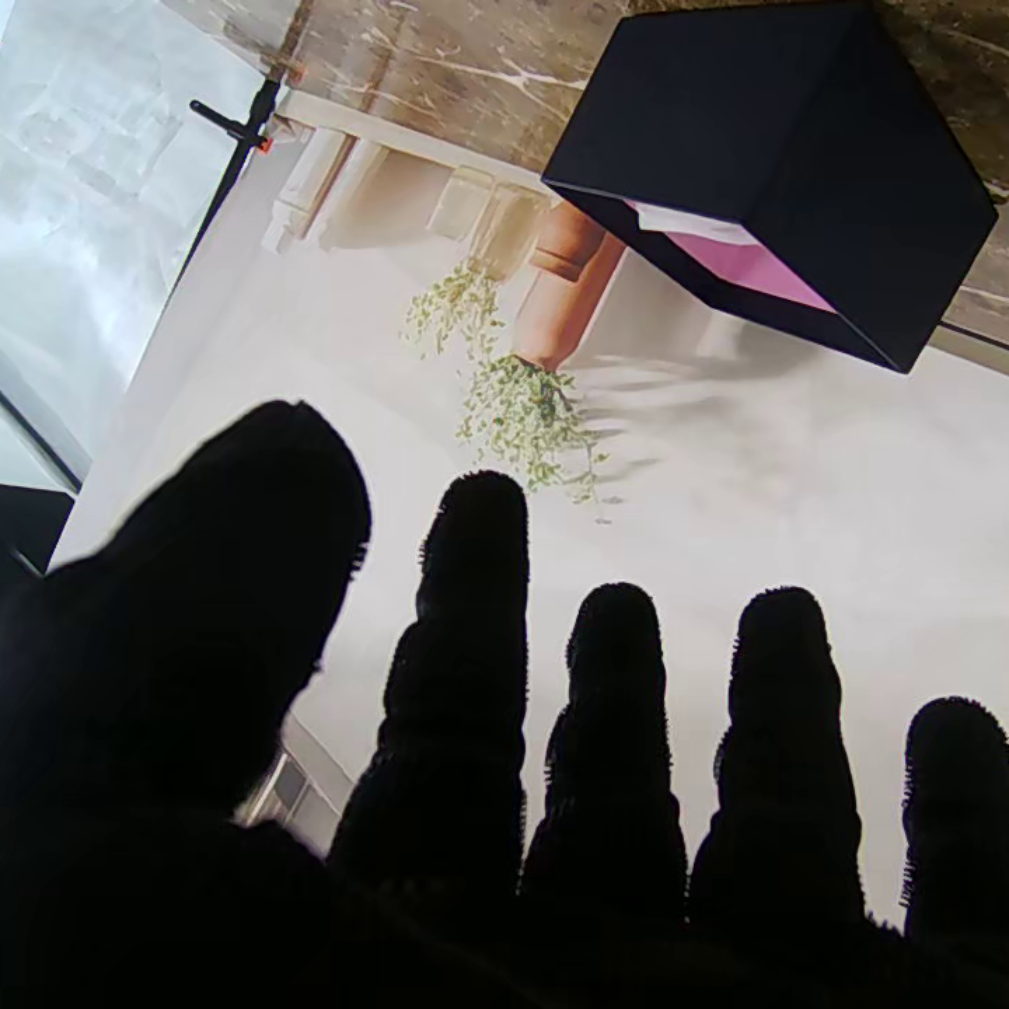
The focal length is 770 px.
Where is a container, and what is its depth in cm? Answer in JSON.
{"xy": [779, 170], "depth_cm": 23.5}
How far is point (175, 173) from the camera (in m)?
1.627
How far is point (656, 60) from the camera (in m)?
0.289
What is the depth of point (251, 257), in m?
1.023
